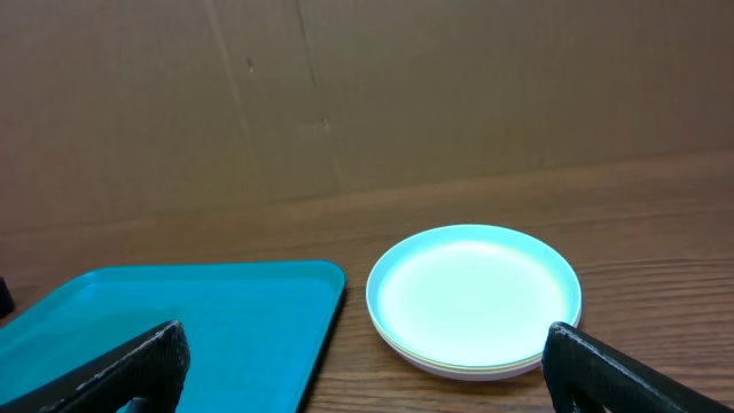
Who is nearer to the camera, point <18, 150> or point <189, 335>?
Point <189, 335>, it seems.
Which of these two is further from the camera: point <545, 304>, point <406, 124>?
Point <406, 124> is the farther one.
How far is point <189, 335> from point <406, 124>?
It's about 416 millimeters.
Estimate depth: point <153, 71>.
615 millimeters from the camera.
Depth of point <496, 347> from the viewer?
Estimated at 295 millimeters.
Please determine how far apart point <153, 71> and point <545, 304> are.
~663 millimeters
i need the depth for point <449, 317>
Close to 332 millimeters.
